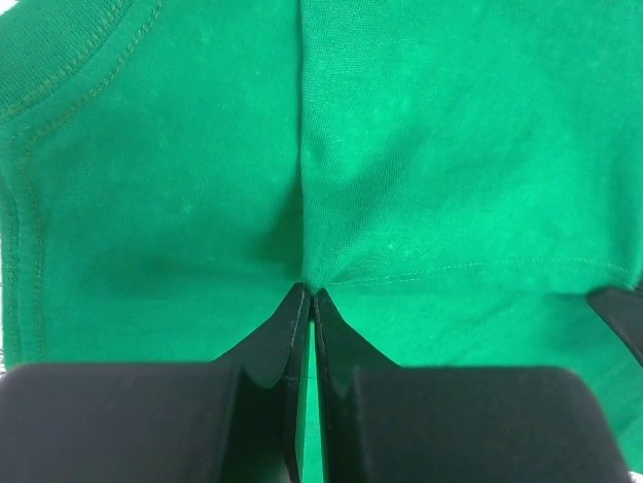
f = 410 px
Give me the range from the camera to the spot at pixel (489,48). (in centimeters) Depth: 14.1 centimeters.
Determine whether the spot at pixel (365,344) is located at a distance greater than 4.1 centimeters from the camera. Yep.
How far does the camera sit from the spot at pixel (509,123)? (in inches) 6.2 inches.
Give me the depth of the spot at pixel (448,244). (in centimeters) The camera is 17.5 centimeters from the spot at pixel (448,244).
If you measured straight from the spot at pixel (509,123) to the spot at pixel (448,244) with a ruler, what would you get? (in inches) About 2.1 inches apart.
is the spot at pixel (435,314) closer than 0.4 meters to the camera Yep.
